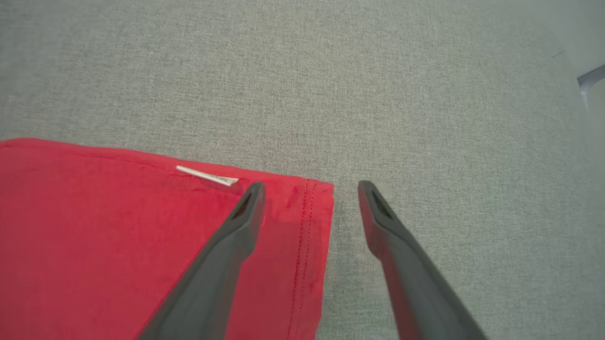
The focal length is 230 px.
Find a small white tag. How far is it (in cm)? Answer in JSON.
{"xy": [225, 181], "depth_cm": 14.5}
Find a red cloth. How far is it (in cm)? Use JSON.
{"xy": [110, 217], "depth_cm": 13.6}
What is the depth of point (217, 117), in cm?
16.2
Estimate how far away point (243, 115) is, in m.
0.17
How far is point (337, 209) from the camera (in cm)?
16.2
